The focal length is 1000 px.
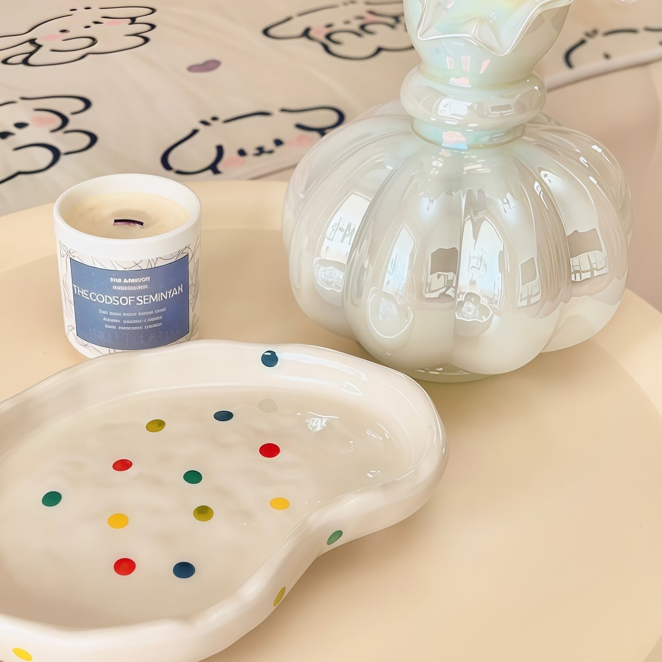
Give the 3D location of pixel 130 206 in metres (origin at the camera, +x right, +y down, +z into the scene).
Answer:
(-0.12, -0.07, 0.59)

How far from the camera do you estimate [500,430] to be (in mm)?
587

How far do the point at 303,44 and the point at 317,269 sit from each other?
574 millimetres

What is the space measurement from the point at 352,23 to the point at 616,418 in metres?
0.68

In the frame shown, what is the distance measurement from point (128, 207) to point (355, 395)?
177 millimetres

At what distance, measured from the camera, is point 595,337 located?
0.66 metres

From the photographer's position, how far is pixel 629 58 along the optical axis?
113 centimetres

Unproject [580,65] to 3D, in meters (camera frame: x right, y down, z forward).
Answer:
(0.26, -0.28, 1.10)

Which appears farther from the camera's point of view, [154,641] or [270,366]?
[270,366]

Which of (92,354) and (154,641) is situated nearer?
(154,641)

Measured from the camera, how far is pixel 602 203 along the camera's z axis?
0.56 metres

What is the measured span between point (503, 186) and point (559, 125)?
89mm

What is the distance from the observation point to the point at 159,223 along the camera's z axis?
583 mm

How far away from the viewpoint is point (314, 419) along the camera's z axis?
54 centimetres

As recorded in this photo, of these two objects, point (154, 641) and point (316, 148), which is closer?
point (154, 641)

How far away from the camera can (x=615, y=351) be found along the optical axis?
0.65 metres

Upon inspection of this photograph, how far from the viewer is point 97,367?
535mm

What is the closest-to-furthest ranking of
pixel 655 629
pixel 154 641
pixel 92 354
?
pixel 154 641 → pixel 655 629 → pixel 92 354

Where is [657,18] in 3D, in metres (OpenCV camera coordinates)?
(0.38, -0.37, 1.22)

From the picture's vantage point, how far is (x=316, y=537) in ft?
1.50

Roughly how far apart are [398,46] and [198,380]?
0.65 m

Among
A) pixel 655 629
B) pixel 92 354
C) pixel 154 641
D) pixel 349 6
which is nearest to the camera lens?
pixel 154 641

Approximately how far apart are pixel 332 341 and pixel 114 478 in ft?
0.64
